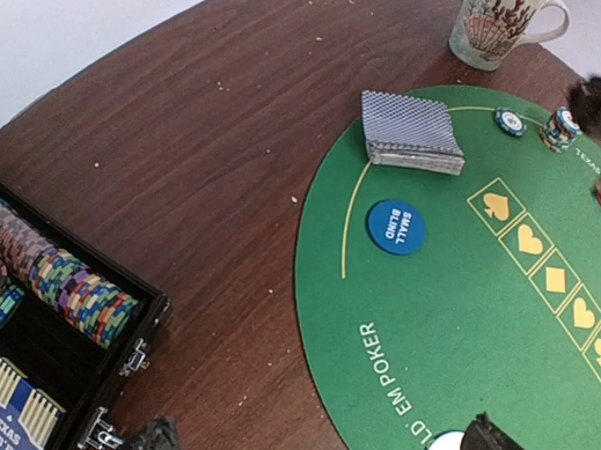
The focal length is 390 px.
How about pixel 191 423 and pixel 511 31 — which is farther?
pixel 511 31

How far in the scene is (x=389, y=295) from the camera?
0.929ft

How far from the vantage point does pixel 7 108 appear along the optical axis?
12.63 inches

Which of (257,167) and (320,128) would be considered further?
(320,128)

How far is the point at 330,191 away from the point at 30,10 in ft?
1.121

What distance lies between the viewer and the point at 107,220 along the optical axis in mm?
289

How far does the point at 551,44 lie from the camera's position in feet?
1.662

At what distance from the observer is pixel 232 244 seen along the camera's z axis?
29.2 cm

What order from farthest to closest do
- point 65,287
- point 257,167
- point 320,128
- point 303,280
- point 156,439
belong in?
1. point 320,128
2. point 257,167
3. point 303,280
4. point 65,287
5. point 156,439

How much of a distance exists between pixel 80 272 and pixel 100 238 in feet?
0.201

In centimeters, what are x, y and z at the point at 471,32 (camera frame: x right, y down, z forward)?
(20.2, -23.4, 39.9)

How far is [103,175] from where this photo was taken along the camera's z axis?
308mm

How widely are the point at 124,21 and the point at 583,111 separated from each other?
0.445 meters

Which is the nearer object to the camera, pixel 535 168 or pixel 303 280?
pixel 303 280

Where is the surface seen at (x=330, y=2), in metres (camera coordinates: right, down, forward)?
(0.038, -0.299, 0.466)

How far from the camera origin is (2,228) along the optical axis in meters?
0.229

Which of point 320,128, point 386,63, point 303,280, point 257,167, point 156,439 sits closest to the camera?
point 156,439

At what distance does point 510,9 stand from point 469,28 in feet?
0.198

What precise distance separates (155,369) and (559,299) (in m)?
0.342

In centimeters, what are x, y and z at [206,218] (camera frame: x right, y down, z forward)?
(-7.3, -0.6, 29.9)

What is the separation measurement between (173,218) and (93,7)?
0.260m

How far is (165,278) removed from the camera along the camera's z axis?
27.4 centimetres

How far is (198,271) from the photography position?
279 millimetres
